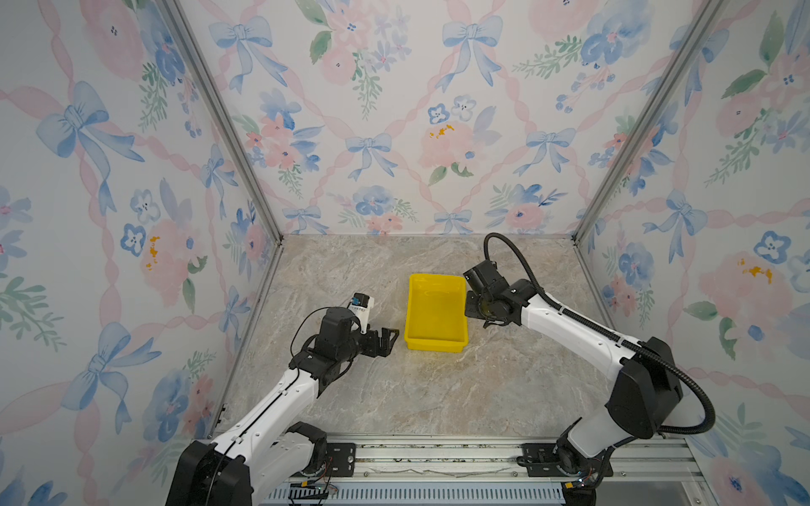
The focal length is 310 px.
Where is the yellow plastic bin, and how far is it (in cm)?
(436, 322), 99.4 cm
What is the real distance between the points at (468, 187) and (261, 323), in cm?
81.6
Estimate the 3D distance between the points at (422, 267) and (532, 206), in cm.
46.1
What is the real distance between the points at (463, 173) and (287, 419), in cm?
86.6
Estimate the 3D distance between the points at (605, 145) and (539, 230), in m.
0.369
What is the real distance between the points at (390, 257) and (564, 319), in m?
0.726
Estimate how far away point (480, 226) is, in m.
1.228
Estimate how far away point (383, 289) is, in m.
1.071
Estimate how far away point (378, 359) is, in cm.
91.8
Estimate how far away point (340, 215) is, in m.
1.185
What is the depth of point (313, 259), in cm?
116.2
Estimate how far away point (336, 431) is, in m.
0.805
